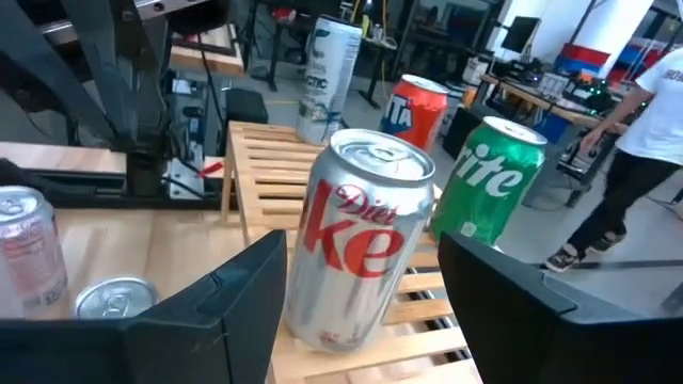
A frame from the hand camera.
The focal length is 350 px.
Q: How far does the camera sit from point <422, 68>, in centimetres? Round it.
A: Depth: 529 centimetres.
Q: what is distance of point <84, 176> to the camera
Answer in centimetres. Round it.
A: Approximately 53 centimetres.
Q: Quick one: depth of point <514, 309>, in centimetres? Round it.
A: Roughly 7 centimetres from the viewpoint.
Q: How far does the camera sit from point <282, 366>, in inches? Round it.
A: 8 inches.
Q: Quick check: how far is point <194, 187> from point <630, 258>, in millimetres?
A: Best guess: 3251 millimetres.
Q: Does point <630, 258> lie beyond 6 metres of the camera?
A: No.
